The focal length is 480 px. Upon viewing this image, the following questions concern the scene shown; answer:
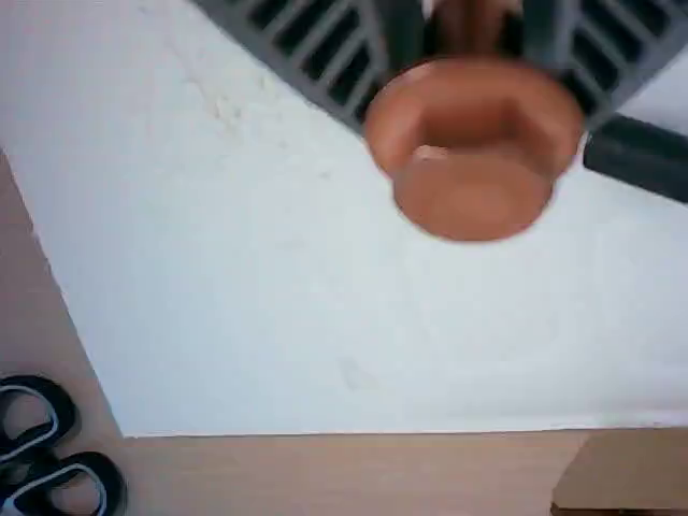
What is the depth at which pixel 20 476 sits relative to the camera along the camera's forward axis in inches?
9.13

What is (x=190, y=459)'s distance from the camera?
264mm

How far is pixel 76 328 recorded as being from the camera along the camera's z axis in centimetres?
26.0

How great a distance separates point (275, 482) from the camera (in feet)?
0.87

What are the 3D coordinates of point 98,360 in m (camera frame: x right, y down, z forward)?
(-0.130, 0.055, 0.260)

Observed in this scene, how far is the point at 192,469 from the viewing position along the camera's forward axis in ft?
0.86

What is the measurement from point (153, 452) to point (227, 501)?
0.05m

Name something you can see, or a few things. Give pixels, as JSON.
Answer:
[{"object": "sleeve", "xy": [640, 161]}]

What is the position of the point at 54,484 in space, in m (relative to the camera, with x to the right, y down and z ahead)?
(-0.140, 0.110, 0.235)

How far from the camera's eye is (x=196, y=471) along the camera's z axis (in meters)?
0.26

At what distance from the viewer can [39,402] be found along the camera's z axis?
24.6cm

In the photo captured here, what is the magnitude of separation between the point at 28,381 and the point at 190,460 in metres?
0.09

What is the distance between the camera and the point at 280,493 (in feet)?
0.87
